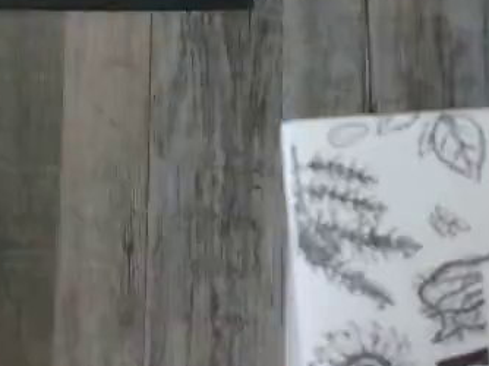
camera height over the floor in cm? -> 47.7 cm
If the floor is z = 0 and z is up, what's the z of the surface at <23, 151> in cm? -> 0.0 cm
